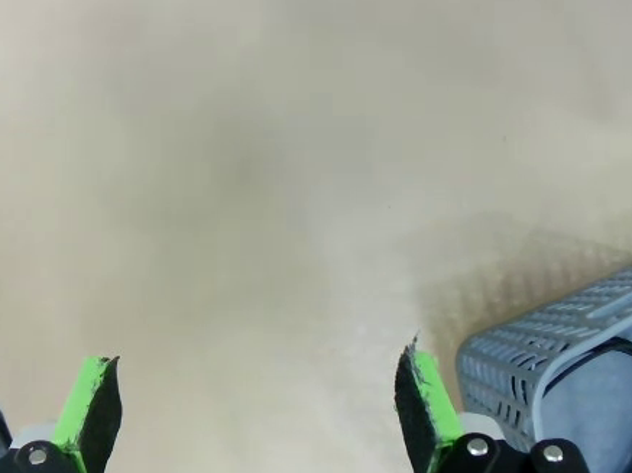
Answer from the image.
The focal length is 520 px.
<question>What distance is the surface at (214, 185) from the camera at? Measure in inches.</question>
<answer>About 12.8 in</answer>
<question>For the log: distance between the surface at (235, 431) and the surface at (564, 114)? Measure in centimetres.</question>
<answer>About 32.5 cm</answer>
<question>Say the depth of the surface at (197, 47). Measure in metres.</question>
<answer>About 0.325 m</answer>
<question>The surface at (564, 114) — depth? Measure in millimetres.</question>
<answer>About 356 mm</answer>
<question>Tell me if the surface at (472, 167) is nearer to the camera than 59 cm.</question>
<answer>Yes</answer>
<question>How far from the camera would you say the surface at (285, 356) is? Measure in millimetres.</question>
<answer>About 327 mm</answer>
